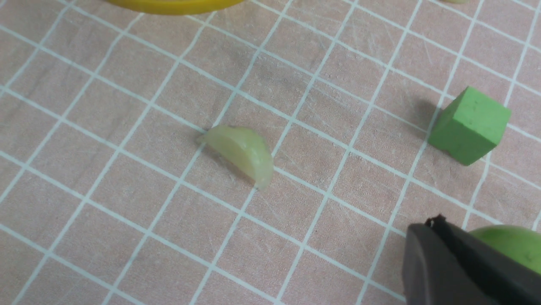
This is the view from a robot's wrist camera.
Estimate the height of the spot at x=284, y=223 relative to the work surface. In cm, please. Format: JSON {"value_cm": 0.0}
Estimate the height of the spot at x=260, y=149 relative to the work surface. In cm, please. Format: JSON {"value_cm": 1.9}
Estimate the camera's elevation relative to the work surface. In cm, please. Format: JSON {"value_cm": 27.1}
